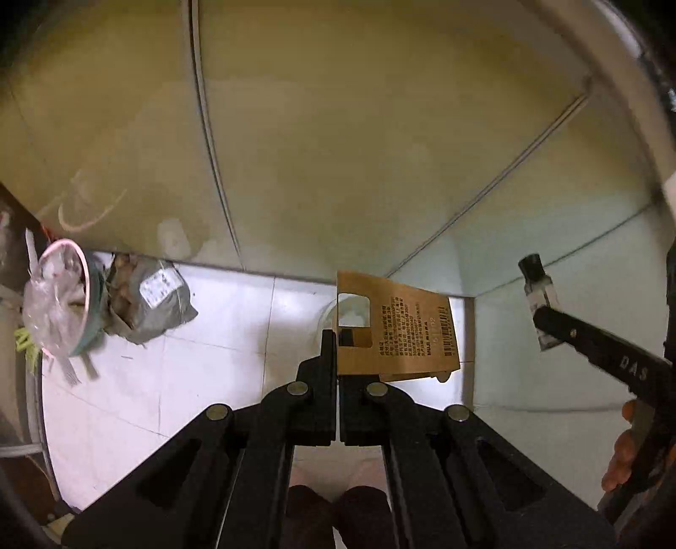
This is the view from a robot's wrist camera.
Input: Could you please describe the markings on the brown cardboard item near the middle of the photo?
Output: It has lines of dark printed text and a barcode along one side.
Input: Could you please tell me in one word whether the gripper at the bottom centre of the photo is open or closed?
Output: Closed
Input: Determine the additional camera distance of point (200,315) over point (371,189). I need it in mm.
Output: 274
Input: how far away is the grey parcel bag at (156,302) from the camera in this shot
I need it in mm.
Output: 517
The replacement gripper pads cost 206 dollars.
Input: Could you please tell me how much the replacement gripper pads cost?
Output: 206 dollars
Input: Hey, which is nearer the camera, point (201,353) or point (478,92)?
Output: point (478,92)
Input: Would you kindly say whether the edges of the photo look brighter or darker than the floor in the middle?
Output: Darker than the floor
Input: Report the depth value at point (175,413). I need it in mm.
Output: 496
